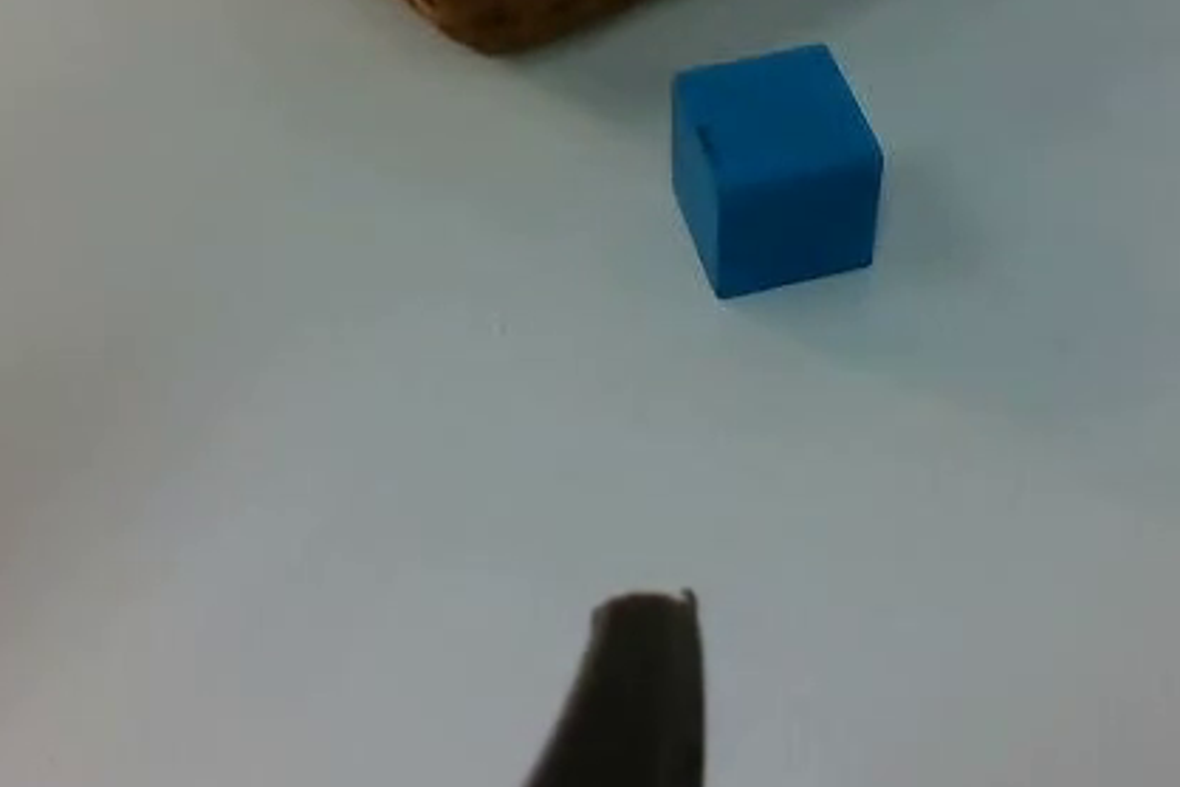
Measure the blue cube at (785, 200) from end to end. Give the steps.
Physical size ≈ 6.8 cm
Endpoints: (753, 57), (803, 281)
Apparent size = √((803 - 753)² + (281 - 57)²) = 230 px
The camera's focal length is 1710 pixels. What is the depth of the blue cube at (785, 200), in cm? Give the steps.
Distance from the camera = focal length · physical size / apparent size = 1710 · 6.8 / 230 = 50.6 cm
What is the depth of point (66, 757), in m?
0.42
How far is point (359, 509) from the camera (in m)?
0.47
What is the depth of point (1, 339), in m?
0.51
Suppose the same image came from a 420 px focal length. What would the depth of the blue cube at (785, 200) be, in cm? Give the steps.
Distance from the camera = focal length · physical size / apparent size = 420 · 6.8 / 230 = 12.4 cm
